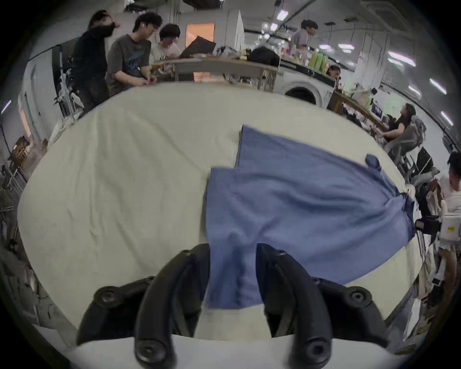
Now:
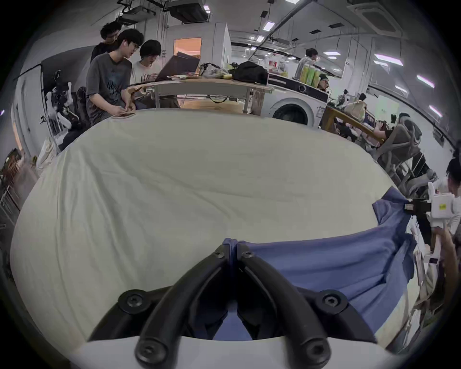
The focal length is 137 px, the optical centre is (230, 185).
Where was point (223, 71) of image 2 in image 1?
[239, 54]
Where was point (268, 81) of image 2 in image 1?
[279, 65]
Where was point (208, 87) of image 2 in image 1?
[225, 66]
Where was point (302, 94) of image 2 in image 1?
[311, 78]
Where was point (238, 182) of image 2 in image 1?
[253, 121]
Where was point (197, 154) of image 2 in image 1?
[221, 106]
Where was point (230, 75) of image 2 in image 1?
[245, 57]
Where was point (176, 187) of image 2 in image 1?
[209, 119]
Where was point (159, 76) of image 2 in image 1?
[182, 54]
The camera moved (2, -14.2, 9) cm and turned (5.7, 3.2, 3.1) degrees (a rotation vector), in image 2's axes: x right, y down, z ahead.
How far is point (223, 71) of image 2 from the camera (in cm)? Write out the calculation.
Same point in image 1: (239, 54)
Lens distortion: too large to triangulate
Estimated depth ≈ 82.9 cm
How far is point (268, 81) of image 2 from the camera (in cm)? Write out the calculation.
Same point in image 1: (279, 65)
Lens distortion: too large to triangulate
Estimated depth ≈ 82.1 cm
